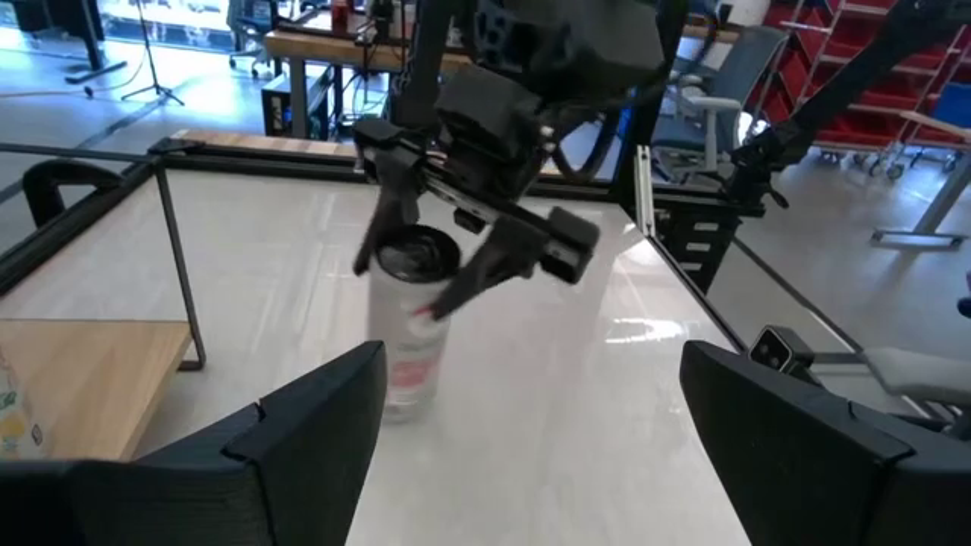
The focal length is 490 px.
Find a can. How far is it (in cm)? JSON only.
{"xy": [416, 258], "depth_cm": 31.5}
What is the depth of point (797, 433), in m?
0.07
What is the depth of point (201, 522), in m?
0.05
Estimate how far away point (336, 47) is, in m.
1.83
